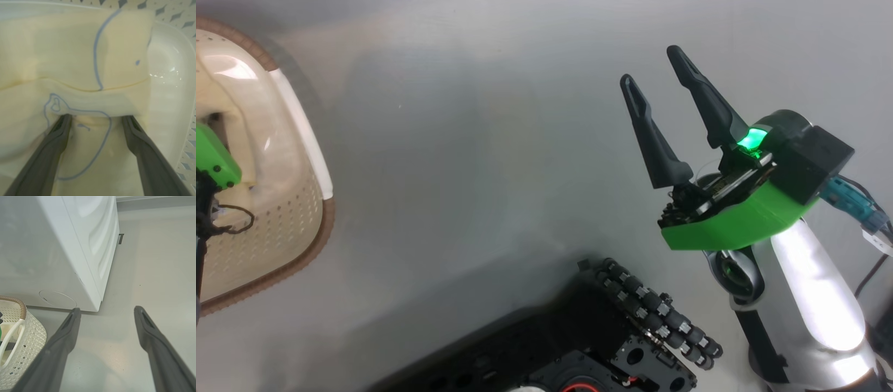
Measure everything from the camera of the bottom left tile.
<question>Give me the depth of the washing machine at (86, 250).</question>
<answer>0.299 meters.</answer>
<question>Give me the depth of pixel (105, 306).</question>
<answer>0.436 meters.</answer>
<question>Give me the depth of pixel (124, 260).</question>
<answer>0.521 meters.</answer>
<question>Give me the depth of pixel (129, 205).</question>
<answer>0.684 meters.</answer>
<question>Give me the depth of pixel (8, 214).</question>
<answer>0.192 meters.</answer>
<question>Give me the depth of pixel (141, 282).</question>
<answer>0.451 meters.</answer>
